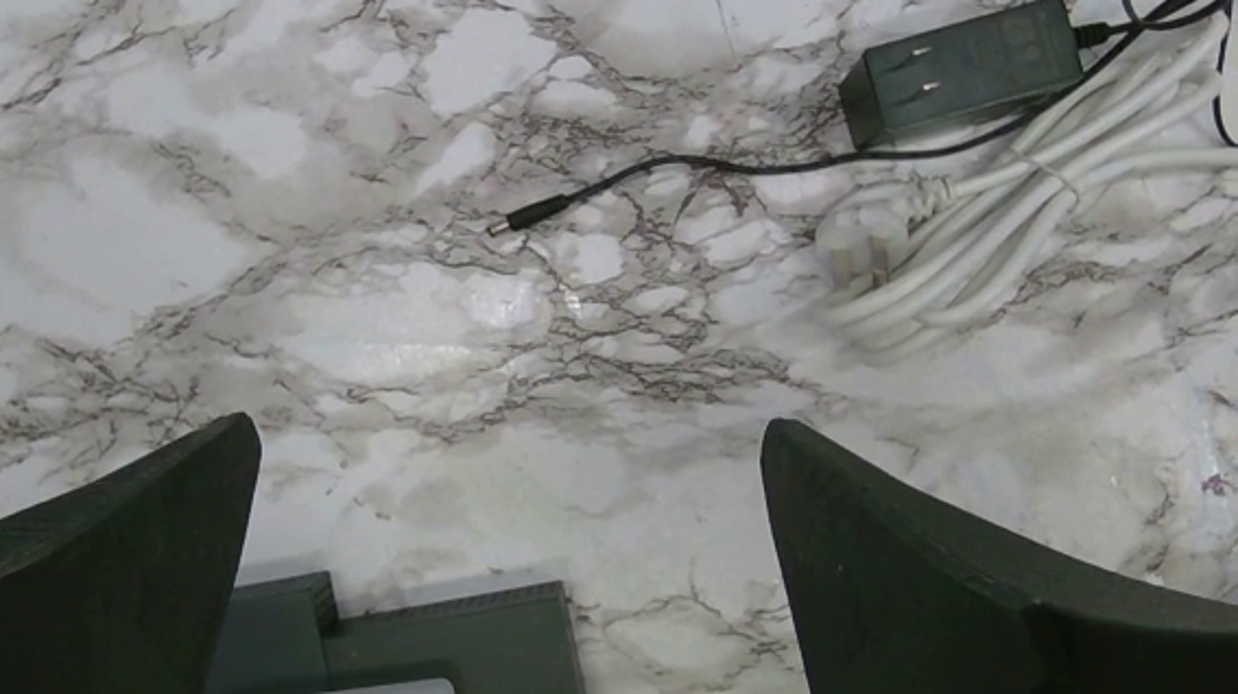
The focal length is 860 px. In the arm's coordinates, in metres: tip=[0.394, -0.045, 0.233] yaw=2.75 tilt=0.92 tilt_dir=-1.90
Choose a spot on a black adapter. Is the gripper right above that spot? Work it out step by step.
Black adapter: at (968, 73)
Where the gripper would land: (569, 395)
Gap right in the picture: about 0.148 m
Gap up in the picture: about 0.118 m
Picture right, in the arm's axes = (cos(yaw), sin(yaw)) = (cos(2.75), sin(2.75)) = (-0.924, 0.382)
Picture up, in the arm's axes = (-sin(yaw), cos(yaw)) = (-0.382, -0.924)
Move = gap right * picture right + gap up * picture up = 0.148 * (-0.924, 0.382) + 0.118 * (-0.382, -0.924) = (-0.182, -0.052) m
Goal = tip + move = (0.394, -0.045) + (-0.182, -0.052) = (0.212, -0.097) m
Length of the move = sqrt((-0.182)^2 + (-0.052)^2) = 0.189 m
Lined up (within 0.02 m)? 0.189 >= 0.02, so no
